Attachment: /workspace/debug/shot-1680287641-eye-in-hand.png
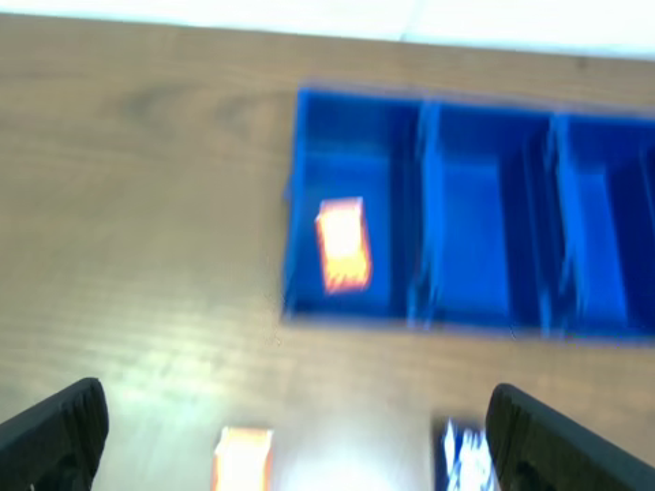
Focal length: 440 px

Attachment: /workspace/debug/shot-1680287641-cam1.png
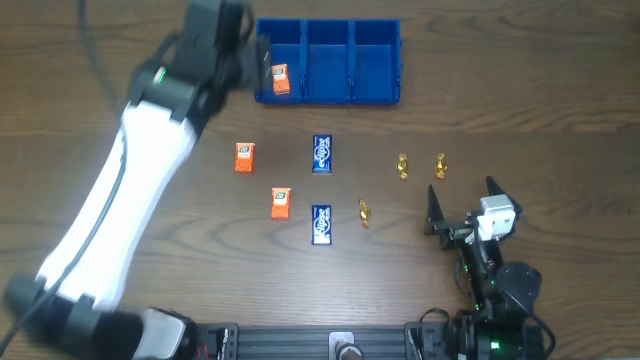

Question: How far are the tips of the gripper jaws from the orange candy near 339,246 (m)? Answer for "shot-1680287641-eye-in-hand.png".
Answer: around 0.242 m

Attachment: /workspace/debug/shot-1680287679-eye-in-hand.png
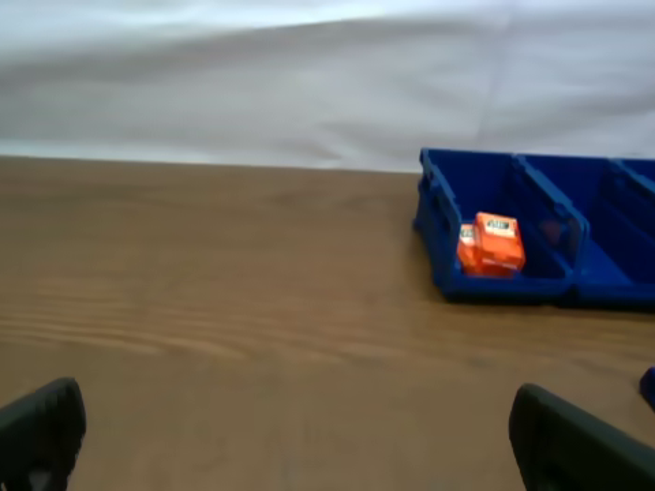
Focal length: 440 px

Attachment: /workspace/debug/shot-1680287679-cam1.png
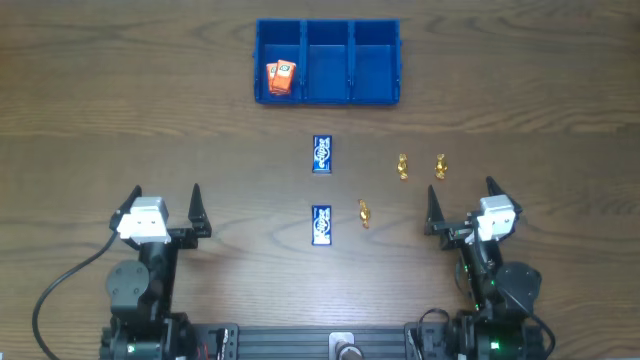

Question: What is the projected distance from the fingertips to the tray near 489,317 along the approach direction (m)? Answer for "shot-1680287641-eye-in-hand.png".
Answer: around 0.228 m

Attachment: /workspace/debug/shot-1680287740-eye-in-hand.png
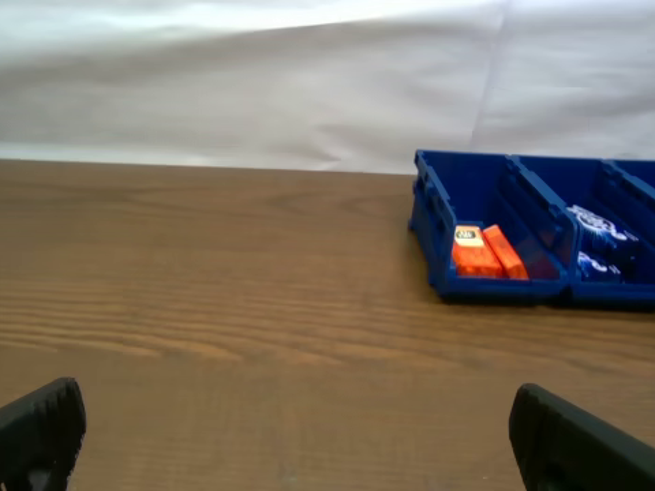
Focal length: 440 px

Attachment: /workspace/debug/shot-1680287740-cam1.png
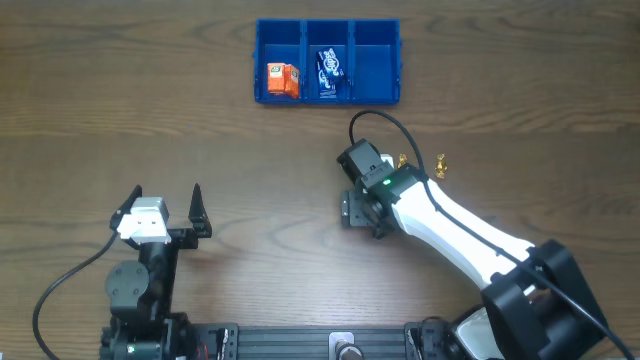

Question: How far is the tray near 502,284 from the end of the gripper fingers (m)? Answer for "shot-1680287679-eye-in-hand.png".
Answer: around 0.316 m

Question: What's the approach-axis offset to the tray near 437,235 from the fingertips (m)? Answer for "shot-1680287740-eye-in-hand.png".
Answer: around 0.281 m

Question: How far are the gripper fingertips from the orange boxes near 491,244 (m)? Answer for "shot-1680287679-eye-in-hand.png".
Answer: around 0.328 m

